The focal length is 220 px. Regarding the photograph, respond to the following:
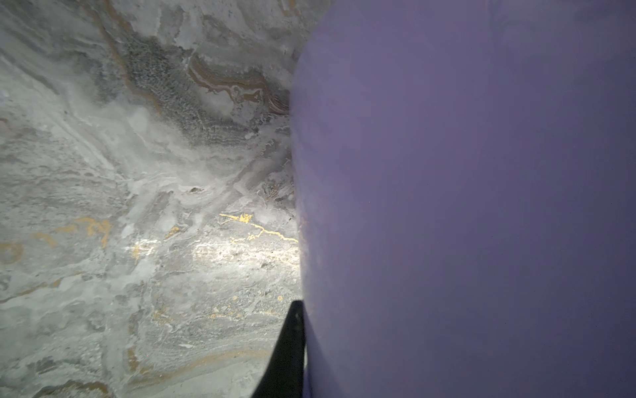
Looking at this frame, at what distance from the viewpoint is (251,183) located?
7.11 inches

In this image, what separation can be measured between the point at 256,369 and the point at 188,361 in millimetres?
69

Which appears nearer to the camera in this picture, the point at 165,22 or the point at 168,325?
the point at 165,22

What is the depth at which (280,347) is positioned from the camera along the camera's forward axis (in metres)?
0.073

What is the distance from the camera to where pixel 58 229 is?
0.443 feet

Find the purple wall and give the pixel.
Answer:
(465, 207)

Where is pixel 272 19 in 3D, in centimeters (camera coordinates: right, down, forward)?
(-2.9, -11.2, 15.7)

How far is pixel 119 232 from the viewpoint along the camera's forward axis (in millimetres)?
149

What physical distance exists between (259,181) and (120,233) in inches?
3.85

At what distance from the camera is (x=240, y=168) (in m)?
0.174

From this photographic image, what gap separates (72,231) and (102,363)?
4.00 inches

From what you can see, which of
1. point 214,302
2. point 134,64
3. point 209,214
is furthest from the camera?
point 214,302

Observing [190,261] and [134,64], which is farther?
[190,261]

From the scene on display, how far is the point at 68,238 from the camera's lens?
138mm

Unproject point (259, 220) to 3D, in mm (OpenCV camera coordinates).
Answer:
(-47, 25, 192)

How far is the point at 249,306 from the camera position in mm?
209

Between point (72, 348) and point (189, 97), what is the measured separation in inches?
7.20

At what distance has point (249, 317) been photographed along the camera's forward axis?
0.694 ft
